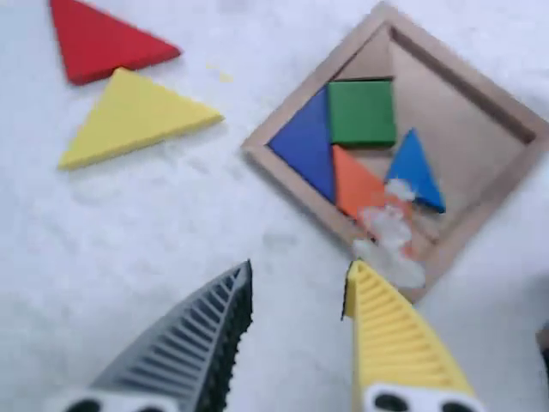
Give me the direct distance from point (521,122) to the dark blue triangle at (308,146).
I get 10.2 centimetres.
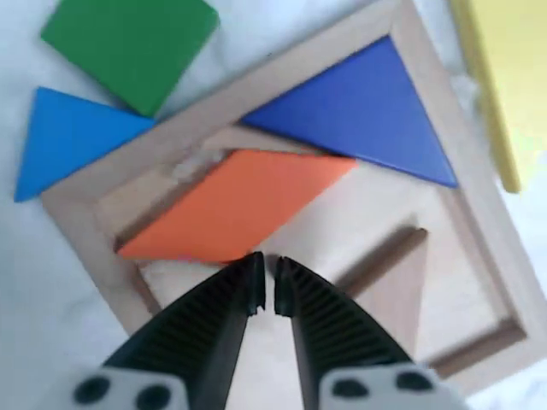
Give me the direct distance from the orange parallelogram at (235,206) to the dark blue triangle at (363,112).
I get 4.6 centimetres.
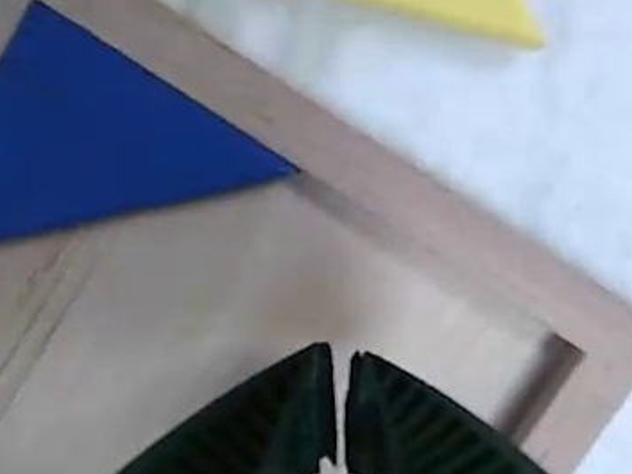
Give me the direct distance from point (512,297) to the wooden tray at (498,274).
I get 0.5 centimetres.
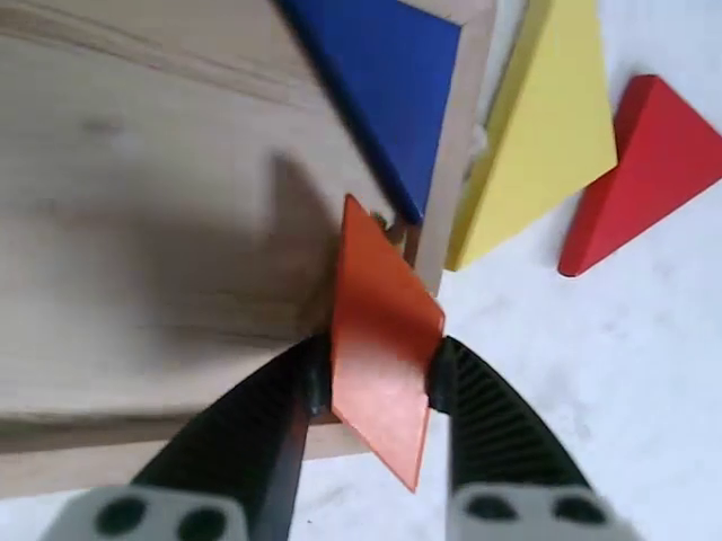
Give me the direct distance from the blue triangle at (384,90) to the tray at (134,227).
I get 6.7 centimetres.
